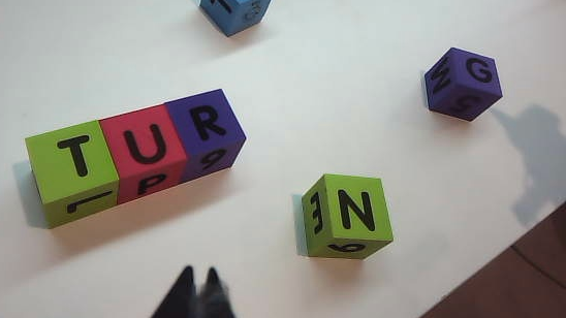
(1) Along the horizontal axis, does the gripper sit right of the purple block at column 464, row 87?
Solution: No.
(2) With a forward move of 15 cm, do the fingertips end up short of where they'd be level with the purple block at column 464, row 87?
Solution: Yes.
